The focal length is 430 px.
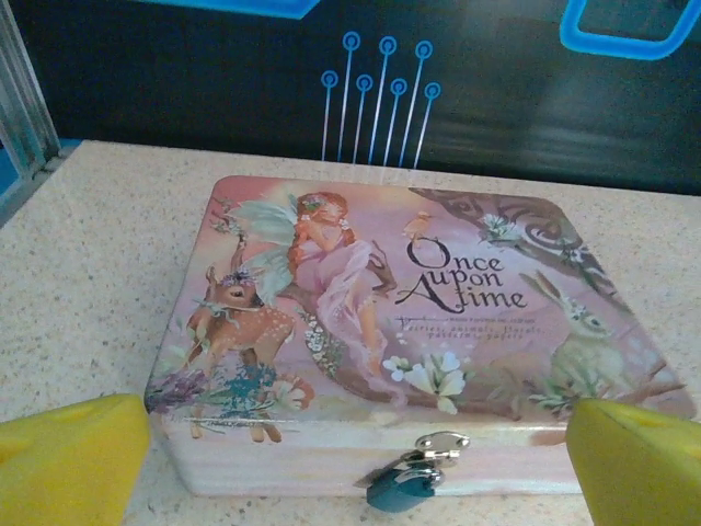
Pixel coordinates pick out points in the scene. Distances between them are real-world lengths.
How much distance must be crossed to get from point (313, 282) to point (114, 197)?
274 mm

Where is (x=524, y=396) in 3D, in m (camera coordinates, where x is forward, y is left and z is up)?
(0.187, -0.077, -0.059)

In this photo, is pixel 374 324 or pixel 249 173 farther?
pixel 249 173

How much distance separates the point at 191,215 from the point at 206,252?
0.584 ft

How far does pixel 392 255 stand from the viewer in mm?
248

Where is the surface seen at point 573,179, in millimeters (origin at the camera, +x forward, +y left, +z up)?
(535, -282, 105)

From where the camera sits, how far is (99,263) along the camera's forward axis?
332mm

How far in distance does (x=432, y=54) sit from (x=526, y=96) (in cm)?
11.8

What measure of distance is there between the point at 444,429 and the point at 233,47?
413mm

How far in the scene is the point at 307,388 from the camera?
178 millimetres

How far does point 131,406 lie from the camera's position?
8.8 cm

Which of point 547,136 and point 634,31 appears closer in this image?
point 634,31

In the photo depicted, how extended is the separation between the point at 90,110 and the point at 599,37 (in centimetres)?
54.6

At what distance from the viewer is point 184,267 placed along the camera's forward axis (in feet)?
1.112

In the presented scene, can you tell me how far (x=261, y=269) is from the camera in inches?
8.86

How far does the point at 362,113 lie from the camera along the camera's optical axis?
47.5 cm

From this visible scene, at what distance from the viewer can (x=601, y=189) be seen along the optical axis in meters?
0.518

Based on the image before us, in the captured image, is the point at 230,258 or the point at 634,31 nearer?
the point at 230,258

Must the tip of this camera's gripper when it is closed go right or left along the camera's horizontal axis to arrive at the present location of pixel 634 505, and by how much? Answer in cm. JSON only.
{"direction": "right", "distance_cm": 4.8}

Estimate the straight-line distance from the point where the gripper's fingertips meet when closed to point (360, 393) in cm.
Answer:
8.9

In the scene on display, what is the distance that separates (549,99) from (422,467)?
1.417 ft

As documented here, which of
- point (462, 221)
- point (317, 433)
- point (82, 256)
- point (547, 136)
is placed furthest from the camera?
point (547, 136)

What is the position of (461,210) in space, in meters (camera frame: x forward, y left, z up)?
(0.289, -0.075, 0.035)

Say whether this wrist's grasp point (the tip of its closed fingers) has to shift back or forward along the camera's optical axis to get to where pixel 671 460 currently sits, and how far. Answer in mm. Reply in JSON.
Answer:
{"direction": "back", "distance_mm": 29}

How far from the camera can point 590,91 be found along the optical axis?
18.20 inches

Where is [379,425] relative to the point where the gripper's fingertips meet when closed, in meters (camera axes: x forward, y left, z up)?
(0.078, -0.010, -0.031)

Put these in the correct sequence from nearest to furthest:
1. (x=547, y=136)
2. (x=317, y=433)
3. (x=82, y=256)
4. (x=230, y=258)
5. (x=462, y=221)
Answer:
(x=317, y=433) < (x=230, y=258) < (x=462, y=221) < (x=82, y=256) < (x=547, y=136)
